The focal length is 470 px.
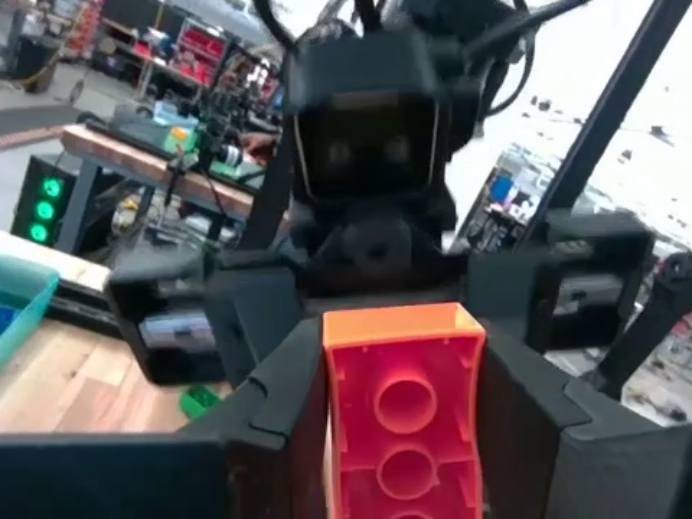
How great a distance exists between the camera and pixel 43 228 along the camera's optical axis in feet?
7.358

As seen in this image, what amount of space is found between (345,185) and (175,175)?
1.496 m

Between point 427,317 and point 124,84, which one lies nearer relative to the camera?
point 427,317

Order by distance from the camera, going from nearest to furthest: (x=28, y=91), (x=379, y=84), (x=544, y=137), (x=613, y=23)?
(x=379, y=84) < (x=613, y=23) < (x=544, y=137) < (x=28, y=91)

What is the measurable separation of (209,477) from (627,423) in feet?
0.180

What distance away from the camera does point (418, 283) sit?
170 millimetres

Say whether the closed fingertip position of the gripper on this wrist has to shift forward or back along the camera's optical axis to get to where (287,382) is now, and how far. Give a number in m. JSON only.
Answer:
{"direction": "back", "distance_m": 0.035}

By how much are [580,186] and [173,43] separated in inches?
216.42

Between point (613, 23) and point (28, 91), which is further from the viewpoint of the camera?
point (28, 91)

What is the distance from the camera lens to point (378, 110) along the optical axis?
14.5cm

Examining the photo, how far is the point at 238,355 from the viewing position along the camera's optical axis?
156 millimetres

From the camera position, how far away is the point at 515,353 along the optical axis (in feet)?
0.281

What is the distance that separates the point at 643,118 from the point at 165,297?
5058 mm

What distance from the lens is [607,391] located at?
75.9 cm

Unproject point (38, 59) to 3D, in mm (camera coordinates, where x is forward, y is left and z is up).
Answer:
(5059, 3313, 2150)

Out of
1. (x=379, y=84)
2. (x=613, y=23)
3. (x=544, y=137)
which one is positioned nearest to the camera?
(x=379, y=84)

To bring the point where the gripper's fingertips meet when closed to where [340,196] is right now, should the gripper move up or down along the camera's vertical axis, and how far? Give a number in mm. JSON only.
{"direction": "up", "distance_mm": 42}

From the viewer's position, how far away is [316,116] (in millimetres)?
145

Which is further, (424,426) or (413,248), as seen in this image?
(413,248)

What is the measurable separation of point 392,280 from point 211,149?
1533 millimetres

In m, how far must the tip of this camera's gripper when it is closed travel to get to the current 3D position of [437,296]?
0.064

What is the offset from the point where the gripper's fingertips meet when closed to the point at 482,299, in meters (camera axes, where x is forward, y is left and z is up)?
(0.036, -0.030, 0.008)

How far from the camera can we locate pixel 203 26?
16.513 ft

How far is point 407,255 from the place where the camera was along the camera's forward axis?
16.6cm

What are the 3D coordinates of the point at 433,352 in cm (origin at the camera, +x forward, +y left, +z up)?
(9.2, -1.7, -1.8)

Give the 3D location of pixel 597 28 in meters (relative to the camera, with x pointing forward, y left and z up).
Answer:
(4.038, -2.209, 2.032)

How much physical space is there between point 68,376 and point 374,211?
48.7cm
